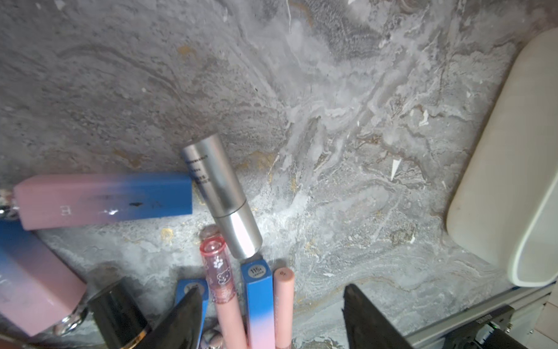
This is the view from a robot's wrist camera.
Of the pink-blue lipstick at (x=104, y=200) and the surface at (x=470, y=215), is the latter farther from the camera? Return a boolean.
true
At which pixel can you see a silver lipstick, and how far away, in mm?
(x=219, y=192), 115 mm
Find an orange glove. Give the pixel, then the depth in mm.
I don't see the orange glove anywhere in the frame.
